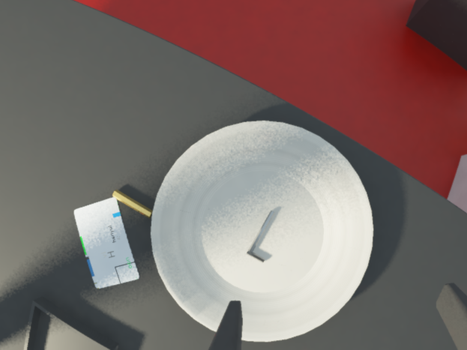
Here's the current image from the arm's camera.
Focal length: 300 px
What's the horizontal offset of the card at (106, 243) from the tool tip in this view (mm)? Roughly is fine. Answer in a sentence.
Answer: The left-right offset of the card at (106, 243) with respect to the end effector is 193 millimetres left.
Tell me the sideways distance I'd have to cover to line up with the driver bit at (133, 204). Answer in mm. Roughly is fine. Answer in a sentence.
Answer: The lateral move that lines the hand up with the driver bit at (133, 204) is 160 millimetres left.
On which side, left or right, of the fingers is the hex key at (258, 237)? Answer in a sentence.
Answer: To grasp the hex key at (258, 237), the jaws have to slide left.
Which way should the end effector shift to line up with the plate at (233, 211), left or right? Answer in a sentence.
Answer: To reach the plate at (233, 211), the hand has to go left.
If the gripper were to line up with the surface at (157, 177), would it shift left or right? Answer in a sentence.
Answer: Aligning the TCP with the surface at (157, 177) requires a shift to the left.
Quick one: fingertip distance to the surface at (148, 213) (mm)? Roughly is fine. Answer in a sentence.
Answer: The separation between the fingertips and the surface at (148, 213) measures 230 millimetres.
